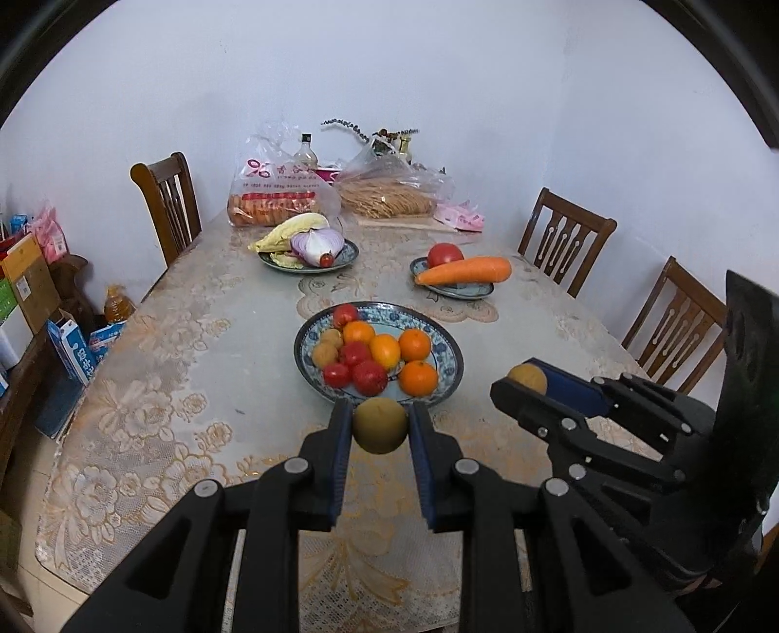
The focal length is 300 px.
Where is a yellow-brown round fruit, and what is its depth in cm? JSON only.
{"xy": [380, 422], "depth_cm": 10.9}
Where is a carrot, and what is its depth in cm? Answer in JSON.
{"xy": [477, 269], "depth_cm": 44.7}
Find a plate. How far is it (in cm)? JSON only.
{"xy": [388, 317], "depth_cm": 36.8}
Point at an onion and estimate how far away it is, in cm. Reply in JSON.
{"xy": [317, 247], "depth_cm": 44.1}
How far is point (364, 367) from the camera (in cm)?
26.1
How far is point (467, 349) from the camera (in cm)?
35.5
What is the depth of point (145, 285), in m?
1.18
